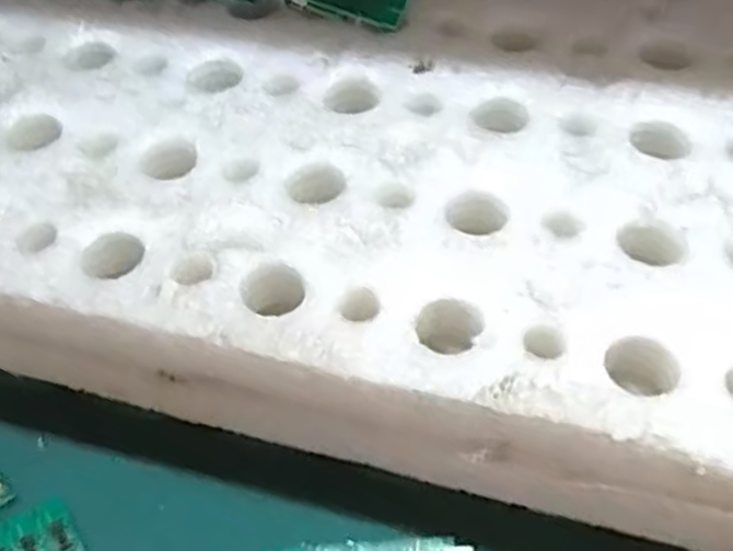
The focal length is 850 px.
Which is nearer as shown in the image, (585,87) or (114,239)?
(114,239)

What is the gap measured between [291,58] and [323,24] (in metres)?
0.029

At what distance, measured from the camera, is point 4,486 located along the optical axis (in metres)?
0.403

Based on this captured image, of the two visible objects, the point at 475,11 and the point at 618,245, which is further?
the point at 475,11

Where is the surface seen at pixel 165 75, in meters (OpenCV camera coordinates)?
(-0.101, -0.101, 0.423)

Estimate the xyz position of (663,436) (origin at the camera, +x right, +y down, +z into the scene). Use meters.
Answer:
(0.100, 0.055, 0.298)

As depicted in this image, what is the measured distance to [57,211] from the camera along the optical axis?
14.32 inches

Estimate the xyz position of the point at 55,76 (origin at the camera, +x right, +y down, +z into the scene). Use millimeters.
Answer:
(-159, -102, 426)

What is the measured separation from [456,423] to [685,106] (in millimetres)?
192

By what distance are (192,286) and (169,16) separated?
18.7 cm

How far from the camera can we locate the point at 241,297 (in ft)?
1.095

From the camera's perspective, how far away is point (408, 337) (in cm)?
32.4

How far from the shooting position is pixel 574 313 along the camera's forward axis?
32.9 centimetres

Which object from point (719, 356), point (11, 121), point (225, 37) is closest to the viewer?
point (719, 356)

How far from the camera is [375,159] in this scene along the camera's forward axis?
15.09 inches

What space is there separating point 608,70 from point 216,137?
189 millimetres

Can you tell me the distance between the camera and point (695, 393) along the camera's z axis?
0.310 metres

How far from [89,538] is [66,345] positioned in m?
0.102

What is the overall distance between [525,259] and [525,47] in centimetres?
13.9

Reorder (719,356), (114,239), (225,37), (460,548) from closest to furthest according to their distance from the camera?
(460,548) < (719,356) < (114,239) < (225,37)

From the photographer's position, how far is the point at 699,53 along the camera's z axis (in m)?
0.430

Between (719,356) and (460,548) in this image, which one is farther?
(719,356)

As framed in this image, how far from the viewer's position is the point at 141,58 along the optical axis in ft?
1.422
